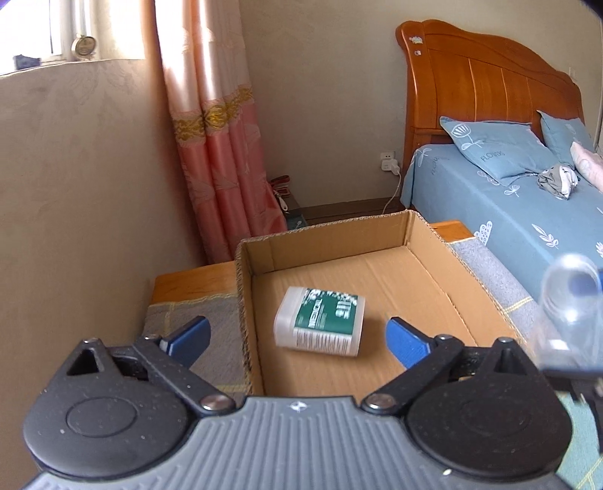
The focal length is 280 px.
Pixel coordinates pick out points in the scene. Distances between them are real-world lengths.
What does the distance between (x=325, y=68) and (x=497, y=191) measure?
857 millimetres

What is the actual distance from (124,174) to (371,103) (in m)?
1.15

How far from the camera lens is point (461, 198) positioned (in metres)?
0.87

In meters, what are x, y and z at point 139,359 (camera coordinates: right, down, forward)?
(-0.054, 0.035, 0.078)

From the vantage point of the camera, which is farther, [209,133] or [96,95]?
[209,133]

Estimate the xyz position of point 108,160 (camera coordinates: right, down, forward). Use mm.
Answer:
(-261, -127, 303)

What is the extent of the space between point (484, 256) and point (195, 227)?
2.203 feet

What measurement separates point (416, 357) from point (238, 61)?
35.65 inches

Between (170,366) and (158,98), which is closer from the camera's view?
(170,366)

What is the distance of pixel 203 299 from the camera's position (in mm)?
364

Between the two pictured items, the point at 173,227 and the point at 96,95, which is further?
the point at 173,227

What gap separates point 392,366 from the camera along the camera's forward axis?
25.9 centimetres

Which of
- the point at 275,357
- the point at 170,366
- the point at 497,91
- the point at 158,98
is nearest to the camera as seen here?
the point at 170,366

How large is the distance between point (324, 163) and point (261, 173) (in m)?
0.44

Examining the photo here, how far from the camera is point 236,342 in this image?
305mm

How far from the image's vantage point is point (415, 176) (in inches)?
45.82

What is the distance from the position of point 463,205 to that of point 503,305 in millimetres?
671

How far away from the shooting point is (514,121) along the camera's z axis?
41.79 inches

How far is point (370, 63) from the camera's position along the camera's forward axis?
40.32 inches

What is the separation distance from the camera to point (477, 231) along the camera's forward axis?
80.5 centimetres

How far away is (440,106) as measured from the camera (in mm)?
1015

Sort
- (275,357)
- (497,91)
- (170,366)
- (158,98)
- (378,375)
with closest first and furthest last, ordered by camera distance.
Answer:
1. (170,366)
2. (378,375)
3. (275,357)
4. (158,98)
5. (497,91)

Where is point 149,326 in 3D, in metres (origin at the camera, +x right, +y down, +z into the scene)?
(-0.202, 0.098, 0.331)
